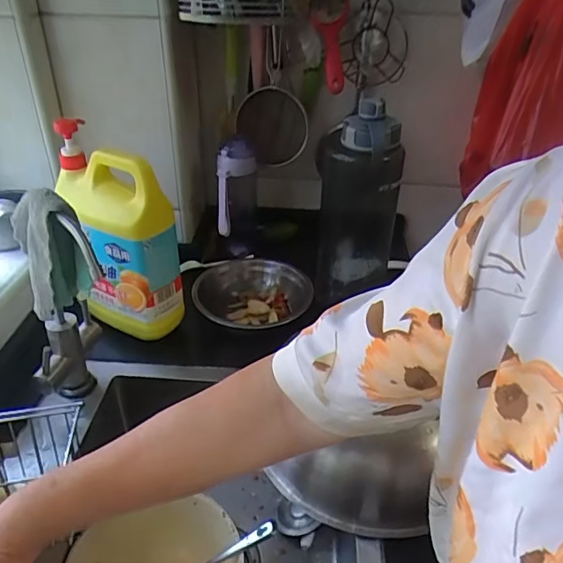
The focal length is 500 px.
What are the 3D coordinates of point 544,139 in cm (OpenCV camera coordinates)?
(38.6, -20.8, 72.8)

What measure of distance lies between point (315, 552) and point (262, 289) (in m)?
0.392

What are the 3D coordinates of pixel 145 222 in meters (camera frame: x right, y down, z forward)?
(-0.173, -0.074, 0.630)

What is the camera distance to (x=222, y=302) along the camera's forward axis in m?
0.808

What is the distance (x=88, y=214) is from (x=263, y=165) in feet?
1.079

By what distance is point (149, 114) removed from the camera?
90.9 cm

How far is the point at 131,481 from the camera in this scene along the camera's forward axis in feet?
1.154

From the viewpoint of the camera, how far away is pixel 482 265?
26.9 centimetres

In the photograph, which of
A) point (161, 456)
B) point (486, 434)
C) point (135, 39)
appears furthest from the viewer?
point (135, 39)

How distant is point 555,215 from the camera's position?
0.243 metres

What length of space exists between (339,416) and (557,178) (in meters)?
0.198

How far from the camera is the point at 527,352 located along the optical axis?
0.840ft

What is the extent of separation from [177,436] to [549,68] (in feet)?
2.310

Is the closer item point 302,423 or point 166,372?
point 302,423

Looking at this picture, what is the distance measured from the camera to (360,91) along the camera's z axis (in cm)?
87.8

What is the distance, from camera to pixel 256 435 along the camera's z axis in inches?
14.34

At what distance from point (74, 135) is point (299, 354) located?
0.491 metres

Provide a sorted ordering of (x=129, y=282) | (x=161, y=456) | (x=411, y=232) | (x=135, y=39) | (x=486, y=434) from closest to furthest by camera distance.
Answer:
(x=486, y=434) < (x=161, y=456) < (x=135, y=39) < (x=129, y=282) < (x=411, y=232)

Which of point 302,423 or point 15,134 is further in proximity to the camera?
point 15,134

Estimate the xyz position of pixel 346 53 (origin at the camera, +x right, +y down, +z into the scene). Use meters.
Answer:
(0.108, -0.377, 0.821)

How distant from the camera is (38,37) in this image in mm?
766

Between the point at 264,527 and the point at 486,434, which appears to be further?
the point at 264,527

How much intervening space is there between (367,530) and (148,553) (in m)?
0.302
